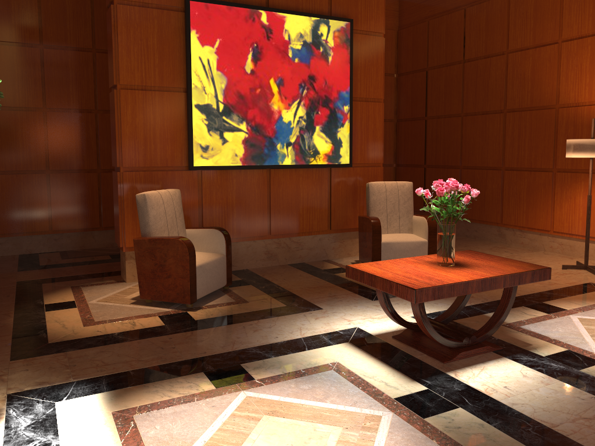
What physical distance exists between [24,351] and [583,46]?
652 centimetres

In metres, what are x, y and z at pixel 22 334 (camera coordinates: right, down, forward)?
(-1.99, 0.96, 3.74)

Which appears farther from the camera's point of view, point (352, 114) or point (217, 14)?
point (352, 114)

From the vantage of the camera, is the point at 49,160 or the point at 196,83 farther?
the point at 49,160

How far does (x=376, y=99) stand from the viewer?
6411 millimetres

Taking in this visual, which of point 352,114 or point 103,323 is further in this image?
point 352,114

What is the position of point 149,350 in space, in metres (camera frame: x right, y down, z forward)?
(-0.98, 0.98, 3.42)

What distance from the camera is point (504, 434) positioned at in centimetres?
238

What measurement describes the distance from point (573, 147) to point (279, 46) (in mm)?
3299

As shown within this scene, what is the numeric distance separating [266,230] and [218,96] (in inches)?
62.3

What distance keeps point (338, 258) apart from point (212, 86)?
2.56 m

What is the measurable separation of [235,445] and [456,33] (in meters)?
7.23

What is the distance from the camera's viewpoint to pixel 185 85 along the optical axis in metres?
5.28

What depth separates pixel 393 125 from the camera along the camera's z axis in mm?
9246

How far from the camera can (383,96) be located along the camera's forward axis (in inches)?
254

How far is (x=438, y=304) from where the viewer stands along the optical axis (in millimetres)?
4442

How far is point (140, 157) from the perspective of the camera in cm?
513

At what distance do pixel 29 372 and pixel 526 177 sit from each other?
619cm

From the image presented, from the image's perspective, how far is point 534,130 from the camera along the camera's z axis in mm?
6761

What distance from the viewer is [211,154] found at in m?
5.40

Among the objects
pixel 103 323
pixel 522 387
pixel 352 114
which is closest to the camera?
pixel 522 387

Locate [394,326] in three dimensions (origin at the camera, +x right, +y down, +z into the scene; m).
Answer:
(0.73, 0.93, 3.88)

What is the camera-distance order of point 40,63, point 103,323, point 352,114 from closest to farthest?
1. point 103,323
2. point 352,114
3. point 40,63
